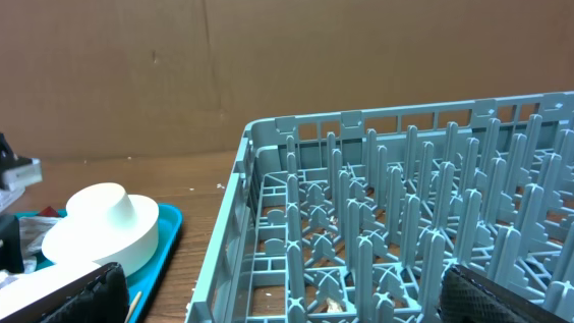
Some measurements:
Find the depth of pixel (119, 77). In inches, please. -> 23.1 in
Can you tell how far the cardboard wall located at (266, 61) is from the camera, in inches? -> 22.4 in
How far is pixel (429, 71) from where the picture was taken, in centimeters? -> 57.3 cm
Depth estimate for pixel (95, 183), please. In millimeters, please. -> 573 mm
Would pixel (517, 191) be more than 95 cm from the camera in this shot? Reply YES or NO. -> NO
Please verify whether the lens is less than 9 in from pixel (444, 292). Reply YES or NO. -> YES
